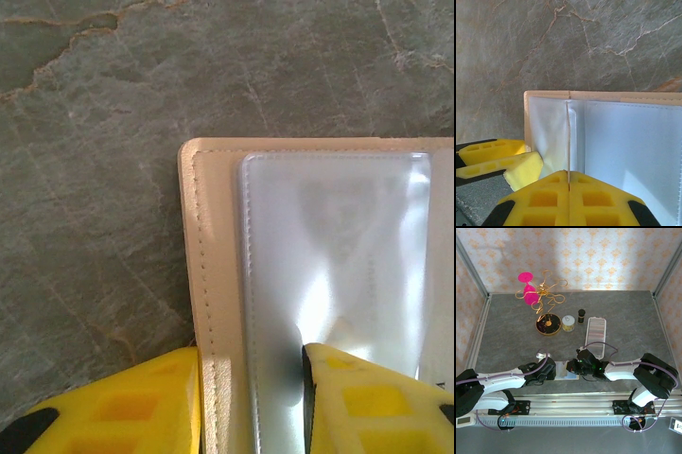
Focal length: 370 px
1. Please report the distance between the lens and the cream-beige card holder at column 210, row 246. Give it in m.
0.090 m
2. Please report the distance between the lens and the point at column 81, row 197. Give it in m.
0.093 m
3. Please report the distance between the lens and the point at column 37, row 87. Give it in m.
0.092 m
4. Please report the distance between the lens and the point at column 98, row 296. Give it in m.
0.093 m
5. Please report the distance between the lens and the point at column 248, row 116. Give it in m.
0.102 m
